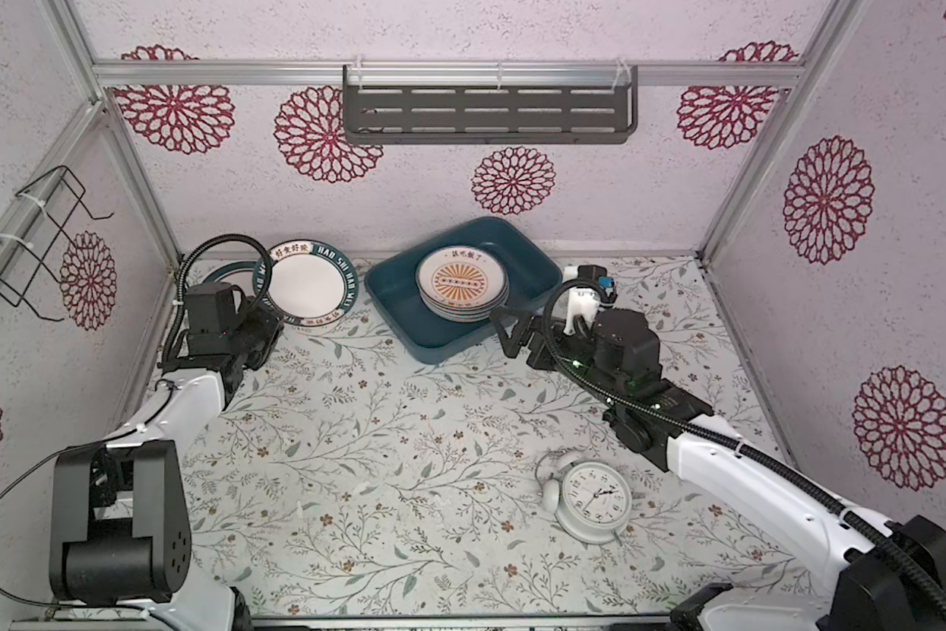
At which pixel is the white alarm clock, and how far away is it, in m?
(590, 500), 0.851 m
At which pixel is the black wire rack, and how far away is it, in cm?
(22, 265), 77.3 cm
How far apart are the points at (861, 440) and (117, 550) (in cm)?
101.9
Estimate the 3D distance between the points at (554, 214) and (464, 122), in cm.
36.3
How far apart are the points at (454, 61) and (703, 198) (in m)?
0.620
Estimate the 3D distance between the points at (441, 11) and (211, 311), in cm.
58.7
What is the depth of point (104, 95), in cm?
96.3
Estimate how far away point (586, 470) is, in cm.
89.0
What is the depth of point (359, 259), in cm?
124.0
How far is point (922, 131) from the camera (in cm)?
76.3
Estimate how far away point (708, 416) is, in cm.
57.8
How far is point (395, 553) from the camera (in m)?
0.846
